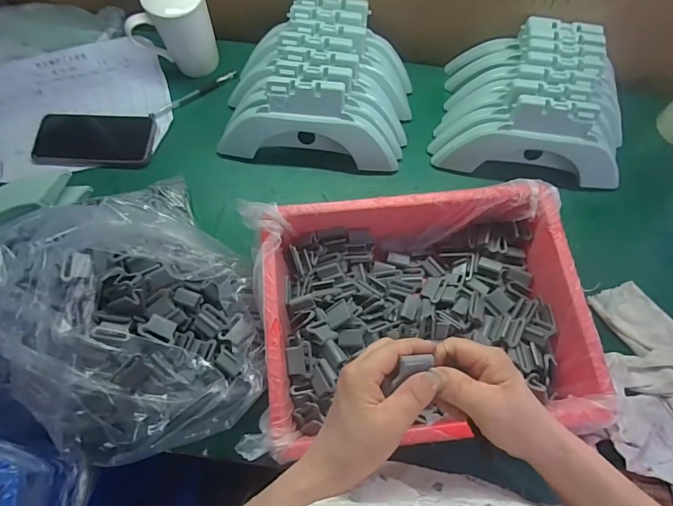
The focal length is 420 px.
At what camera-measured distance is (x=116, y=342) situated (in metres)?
0.428

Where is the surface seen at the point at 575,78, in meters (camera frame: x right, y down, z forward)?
(0.299, -0.218, 0.529)

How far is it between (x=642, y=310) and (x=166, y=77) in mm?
722

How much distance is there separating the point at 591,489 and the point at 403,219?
12.34 inches

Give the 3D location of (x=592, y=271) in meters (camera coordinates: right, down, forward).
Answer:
(0.339, 0.024, 0.558)

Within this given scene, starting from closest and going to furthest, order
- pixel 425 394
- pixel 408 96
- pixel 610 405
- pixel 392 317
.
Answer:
pixel 425 394, pixel 610 405, pixel 392 317, pixel 408 96

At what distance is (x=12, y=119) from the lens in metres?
0.587

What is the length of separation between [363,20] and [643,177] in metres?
0.446

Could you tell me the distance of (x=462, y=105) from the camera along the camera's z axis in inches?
23.78

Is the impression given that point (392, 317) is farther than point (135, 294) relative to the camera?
Yes

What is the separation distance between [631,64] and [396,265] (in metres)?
0.437

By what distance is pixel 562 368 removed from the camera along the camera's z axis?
45.9 centimetres

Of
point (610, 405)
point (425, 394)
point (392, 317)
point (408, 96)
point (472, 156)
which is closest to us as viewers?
point (425, 394)

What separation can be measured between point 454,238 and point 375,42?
292mm

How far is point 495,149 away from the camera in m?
0.572

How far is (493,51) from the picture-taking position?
60.0cm

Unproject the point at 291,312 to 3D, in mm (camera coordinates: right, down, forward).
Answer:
(-53, 70, 494)

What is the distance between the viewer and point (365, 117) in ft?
1.837

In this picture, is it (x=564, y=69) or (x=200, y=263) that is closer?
(x=200, y=263)

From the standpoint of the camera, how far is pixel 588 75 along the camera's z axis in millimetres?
533

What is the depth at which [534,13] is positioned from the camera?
21.41 inches

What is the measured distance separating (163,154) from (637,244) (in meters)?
0.667

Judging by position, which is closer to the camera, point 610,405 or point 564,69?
point 610,405
